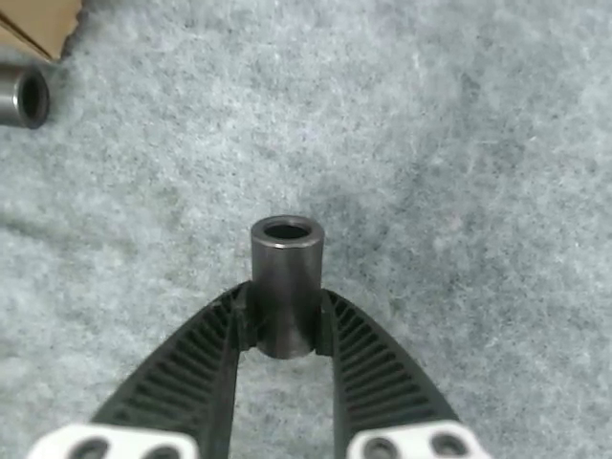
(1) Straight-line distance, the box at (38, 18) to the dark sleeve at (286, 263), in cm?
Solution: 9.6 centimeters.
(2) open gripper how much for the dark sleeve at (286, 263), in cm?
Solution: 1.7 centimeters.
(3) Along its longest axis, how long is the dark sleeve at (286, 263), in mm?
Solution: 41 millimeters.
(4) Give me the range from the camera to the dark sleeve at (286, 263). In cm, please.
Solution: 11.1 centimeters.
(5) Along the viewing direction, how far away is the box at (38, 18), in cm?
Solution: 11.8 centimeters.
